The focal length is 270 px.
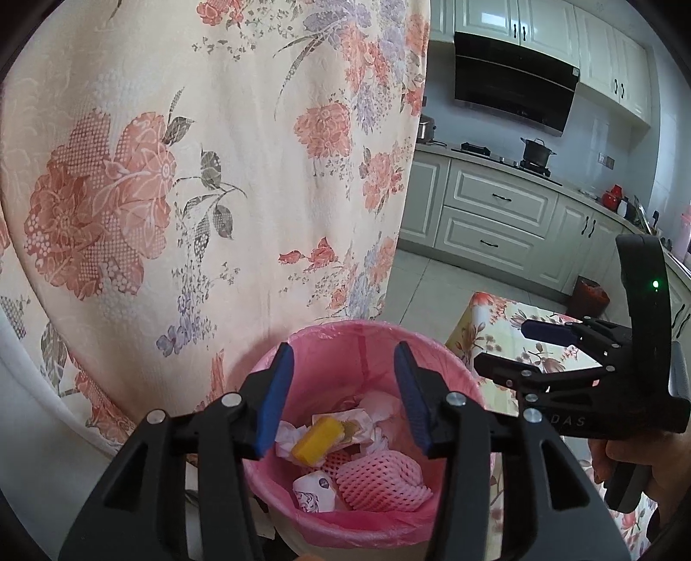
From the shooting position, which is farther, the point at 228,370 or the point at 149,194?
the point at 228,370

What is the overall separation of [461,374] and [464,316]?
0.981ft

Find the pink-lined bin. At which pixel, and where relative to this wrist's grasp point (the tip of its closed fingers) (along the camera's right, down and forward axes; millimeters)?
(346,341), offset (3, 34, 187)

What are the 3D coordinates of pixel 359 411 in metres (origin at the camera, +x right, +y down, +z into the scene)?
(0.020, 0.165, 0.317)

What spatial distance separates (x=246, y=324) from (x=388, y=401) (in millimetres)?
219

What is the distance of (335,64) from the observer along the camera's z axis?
210 mm

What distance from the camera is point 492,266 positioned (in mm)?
1635

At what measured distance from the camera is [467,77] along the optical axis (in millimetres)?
1325

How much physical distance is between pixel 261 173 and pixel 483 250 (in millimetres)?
1732

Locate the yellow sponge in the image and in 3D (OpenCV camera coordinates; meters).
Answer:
[315, 440], at (-0.034, 0.186, 0.278)

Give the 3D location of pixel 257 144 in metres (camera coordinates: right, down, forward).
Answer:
(-0.073, -0.118, 0.195)

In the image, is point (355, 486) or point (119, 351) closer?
point (119, 351)

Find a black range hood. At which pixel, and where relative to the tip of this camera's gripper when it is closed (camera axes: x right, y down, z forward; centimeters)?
(513, 86), offset (119.6, -143.0, 105.9)

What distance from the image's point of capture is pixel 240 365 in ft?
0.862

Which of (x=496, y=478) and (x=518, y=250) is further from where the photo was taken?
(x=518, y=250)

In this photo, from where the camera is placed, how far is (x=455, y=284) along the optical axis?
5.318ft

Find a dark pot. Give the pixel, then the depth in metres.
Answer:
(535, 149), 1.278 metres

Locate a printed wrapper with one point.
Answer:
[315,494]

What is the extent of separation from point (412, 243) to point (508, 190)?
2.570 feet

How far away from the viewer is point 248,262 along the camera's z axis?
239 mm

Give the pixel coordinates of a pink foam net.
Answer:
(379, 476)

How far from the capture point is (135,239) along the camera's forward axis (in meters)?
0.101

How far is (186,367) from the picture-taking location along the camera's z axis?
149 millimetres
